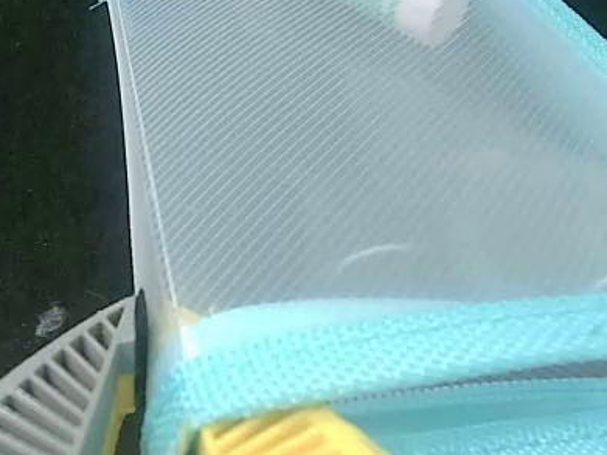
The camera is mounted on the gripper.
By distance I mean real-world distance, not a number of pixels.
The direct distance between the point at x=97, y=300 and the point at x=79, y=266 works out to 0.5 inches.
The point at x=55, y=163 and the point at x=22, y=247 are 1.3 inches apart.
The point at x=48, y=173 and the point at x=106, y=270 sit about 1.6 inches from each other.
From the lens, the point at x=97, y=300 is about 9.6 inches away.
